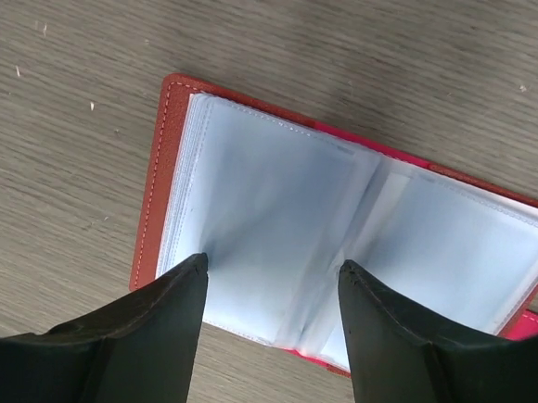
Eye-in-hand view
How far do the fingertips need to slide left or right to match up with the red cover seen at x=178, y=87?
Left: 35 millimetres
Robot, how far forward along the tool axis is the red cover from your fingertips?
45 millimetres
